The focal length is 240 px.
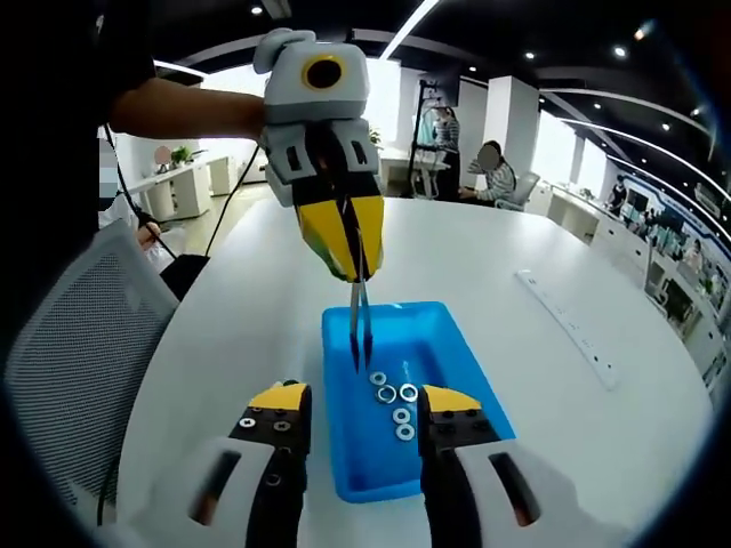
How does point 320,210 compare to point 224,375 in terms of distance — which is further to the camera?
point 224,375

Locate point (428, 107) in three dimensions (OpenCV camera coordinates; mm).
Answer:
(491, -1361, 1519)

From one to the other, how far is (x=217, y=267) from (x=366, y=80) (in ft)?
1.194

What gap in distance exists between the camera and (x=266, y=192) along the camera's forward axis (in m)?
3.481

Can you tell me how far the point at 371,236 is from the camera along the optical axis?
131 mm

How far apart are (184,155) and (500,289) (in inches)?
156.63

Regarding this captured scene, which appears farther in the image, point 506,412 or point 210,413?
point 506,412

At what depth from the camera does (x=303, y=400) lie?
0.299ft

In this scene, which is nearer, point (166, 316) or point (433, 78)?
point (166, 316)

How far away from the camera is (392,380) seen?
215 millimetres

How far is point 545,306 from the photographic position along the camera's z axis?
322 millimetres

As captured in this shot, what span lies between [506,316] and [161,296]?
0.492 m

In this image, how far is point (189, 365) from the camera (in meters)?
0.198

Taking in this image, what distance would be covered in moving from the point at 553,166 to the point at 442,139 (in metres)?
3.583

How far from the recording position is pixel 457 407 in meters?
0.083

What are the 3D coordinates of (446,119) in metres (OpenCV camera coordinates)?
(0.728, -1.477, 1.787)

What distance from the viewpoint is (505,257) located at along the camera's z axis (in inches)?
18.05

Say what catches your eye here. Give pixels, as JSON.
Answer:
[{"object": "tweezers", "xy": [367, 340]}]
